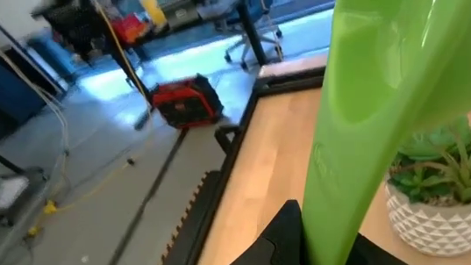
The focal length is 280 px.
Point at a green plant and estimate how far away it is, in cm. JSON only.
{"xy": [449, 180], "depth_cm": 30.1}
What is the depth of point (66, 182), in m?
2.60
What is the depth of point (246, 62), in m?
2.96
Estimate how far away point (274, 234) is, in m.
0.07
